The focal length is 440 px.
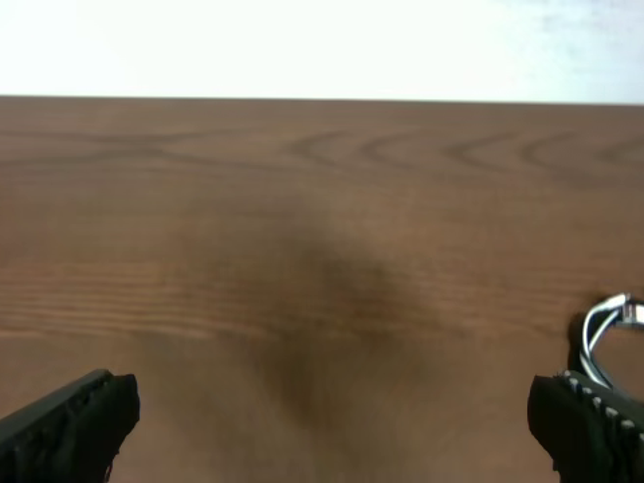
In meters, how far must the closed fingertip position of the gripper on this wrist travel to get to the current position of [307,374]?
0.302

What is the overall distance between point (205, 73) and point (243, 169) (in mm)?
154

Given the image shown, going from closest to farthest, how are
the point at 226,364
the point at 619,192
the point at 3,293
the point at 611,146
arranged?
the point at 226,364, the point at 3,293, the point at 619,192, the point at 611,146

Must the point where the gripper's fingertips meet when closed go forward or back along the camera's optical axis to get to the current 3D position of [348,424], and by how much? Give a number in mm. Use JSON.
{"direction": "forward", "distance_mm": 266}

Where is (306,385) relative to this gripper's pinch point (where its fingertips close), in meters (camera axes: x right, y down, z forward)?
(-0.016, 0.092, 0.285)

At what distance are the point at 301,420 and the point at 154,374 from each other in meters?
0.135

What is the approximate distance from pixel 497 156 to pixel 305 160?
24.1 centimetres

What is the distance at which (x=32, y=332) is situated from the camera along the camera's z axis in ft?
1.346

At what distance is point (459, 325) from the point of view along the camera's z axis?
0.411 metres

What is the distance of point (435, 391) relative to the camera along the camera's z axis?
0.376m

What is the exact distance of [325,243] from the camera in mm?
466

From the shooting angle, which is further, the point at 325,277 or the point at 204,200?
the point at 204,200

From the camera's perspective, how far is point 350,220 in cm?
48.3

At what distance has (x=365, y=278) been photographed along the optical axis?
441 millimetres

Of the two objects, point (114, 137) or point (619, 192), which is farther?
point (114, 137)

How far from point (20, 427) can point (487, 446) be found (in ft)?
1.193

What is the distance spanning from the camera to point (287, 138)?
0.559m

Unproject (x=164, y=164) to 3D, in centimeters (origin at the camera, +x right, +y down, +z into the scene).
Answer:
(-19.0, -9.3, 53.4)

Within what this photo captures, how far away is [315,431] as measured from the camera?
359mm

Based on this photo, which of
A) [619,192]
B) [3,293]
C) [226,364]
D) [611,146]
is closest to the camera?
[226,364]

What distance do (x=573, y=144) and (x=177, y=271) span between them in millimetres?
511

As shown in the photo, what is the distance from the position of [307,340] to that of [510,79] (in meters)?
0.441

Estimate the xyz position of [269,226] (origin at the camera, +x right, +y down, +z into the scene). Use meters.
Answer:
(-0.057, -0.017, 0.480)

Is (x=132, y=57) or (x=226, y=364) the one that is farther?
(x=132, y=57)

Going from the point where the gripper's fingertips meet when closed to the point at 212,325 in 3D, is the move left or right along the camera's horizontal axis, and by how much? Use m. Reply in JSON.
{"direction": "left", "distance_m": 0.105}

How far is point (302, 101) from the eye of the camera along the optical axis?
0.602 meters

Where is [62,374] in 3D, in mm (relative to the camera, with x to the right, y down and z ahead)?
(-227, 117, 387)
